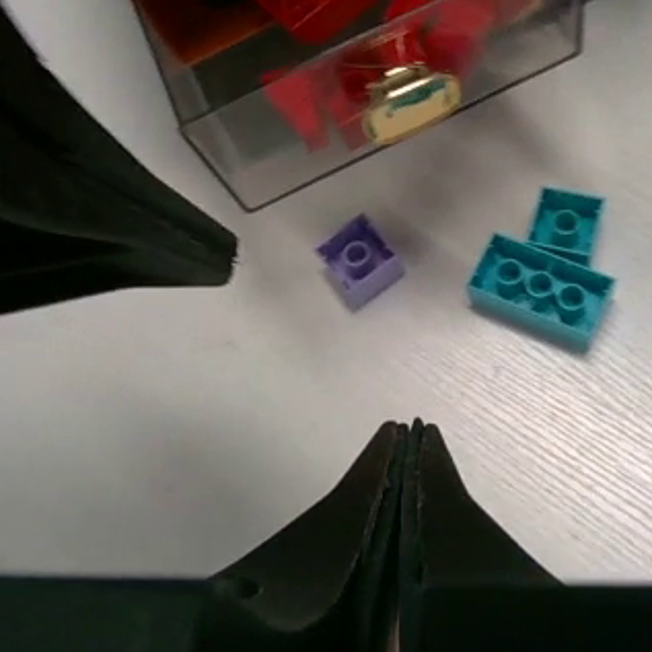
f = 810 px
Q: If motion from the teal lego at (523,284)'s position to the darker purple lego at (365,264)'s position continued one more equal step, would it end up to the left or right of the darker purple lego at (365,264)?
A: left
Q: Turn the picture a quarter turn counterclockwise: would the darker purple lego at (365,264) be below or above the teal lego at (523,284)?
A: below
